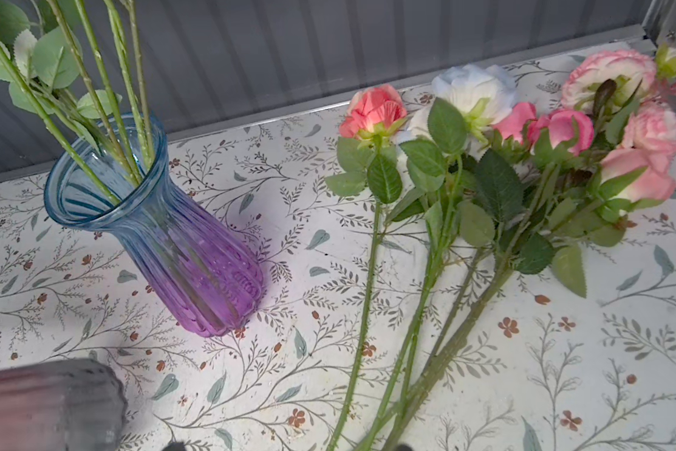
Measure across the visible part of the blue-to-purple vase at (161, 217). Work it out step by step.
Real size ≈ 21.9 cm
Endpoints: (73, 144), (260, 299)
Size in pixels = √((260 - 73)² + (299 - 144)²) = 243 px
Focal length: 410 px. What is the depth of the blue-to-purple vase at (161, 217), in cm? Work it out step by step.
Depth = focal length · real size / size in pixels = 410 · 21.9 / 243 = 37.0 cm
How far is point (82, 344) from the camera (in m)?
0.501
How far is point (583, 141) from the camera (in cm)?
38.7
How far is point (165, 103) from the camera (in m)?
0.648
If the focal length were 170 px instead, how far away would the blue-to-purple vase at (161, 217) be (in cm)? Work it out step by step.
Depth = focal length · real size / size in pixels = 170 · 21.9 / 243 = 15.3 cm
